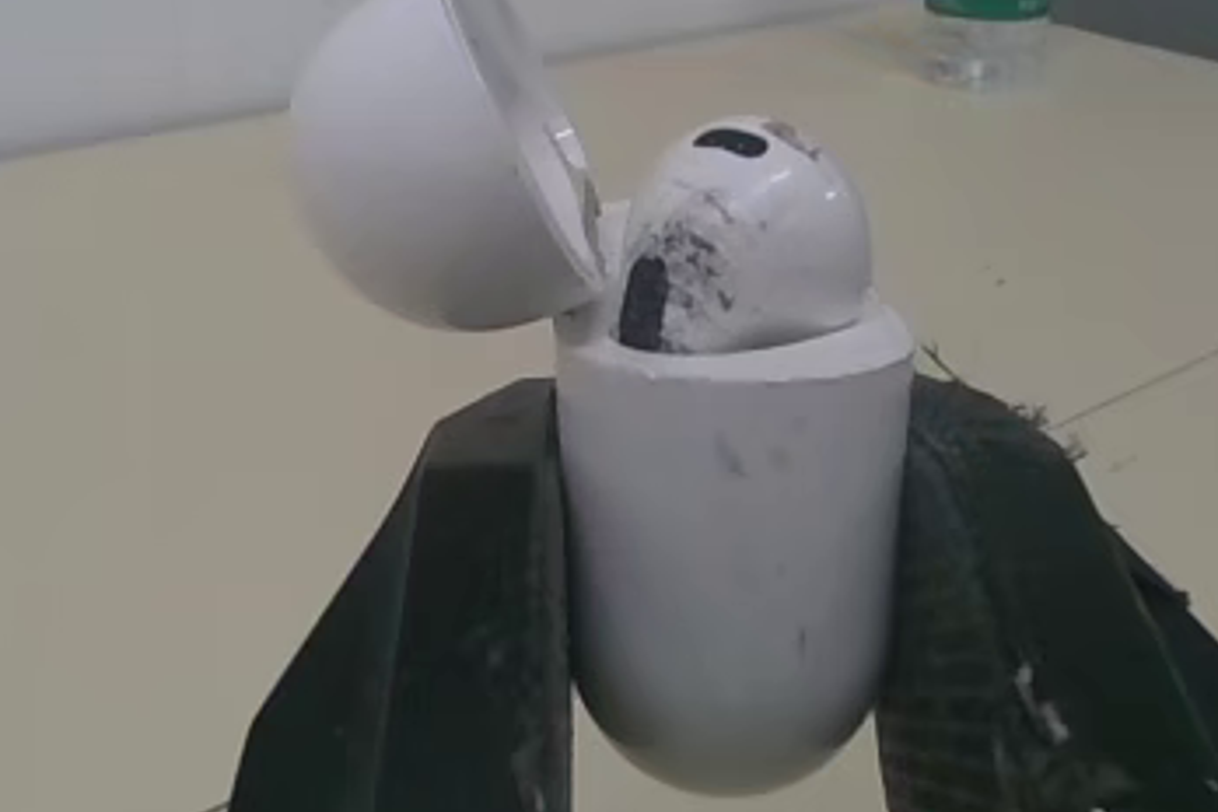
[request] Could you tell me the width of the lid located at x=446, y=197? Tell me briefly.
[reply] Roughly 15 mm.
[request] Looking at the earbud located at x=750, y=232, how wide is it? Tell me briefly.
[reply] Probably around 14 mm.
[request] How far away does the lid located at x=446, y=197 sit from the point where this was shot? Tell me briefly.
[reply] Looks like 73 mm.
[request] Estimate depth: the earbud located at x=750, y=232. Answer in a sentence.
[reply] That's 75 mm.
